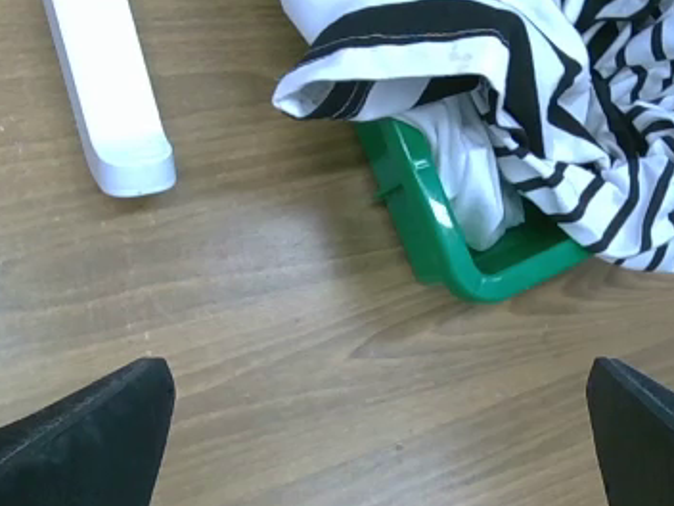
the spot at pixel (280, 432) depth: 33 centimeters
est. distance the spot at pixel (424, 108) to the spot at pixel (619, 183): 10 centimeters
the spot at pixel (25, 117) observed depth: 32 centimeters
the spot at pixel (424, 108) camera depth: 30 centimeters
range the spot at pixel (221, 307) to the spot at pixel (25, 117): 11 centimeters
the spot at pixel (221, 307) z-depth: 33 centimeters
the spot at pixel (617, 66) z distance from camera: 37 centimeters
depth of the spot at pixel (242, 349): 33 centimeters
